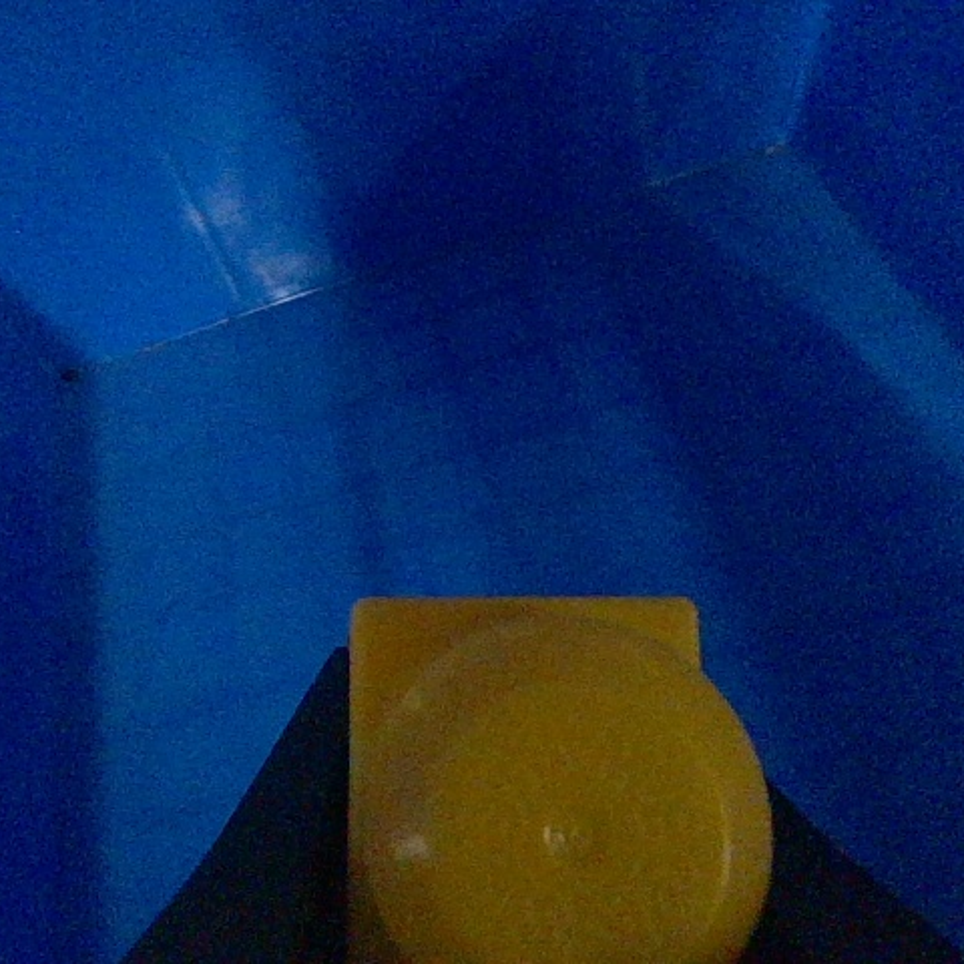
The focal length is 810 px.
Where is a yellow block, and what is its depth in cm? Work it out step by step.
Position in the image: (559, 788)
Opposite edges: (352, 781), (762, 781)
Span in pixels = 762 − 352 = 410 px
Actual span ≈ 3.2 cm
Depth = focal length × actual span / span in pixels = 810 × 3.2 / 410 = 6.3 cm
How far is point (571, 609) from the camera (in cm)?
7.3
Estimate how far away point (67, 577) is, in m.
0.292
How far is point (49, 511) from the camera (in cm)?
29.5
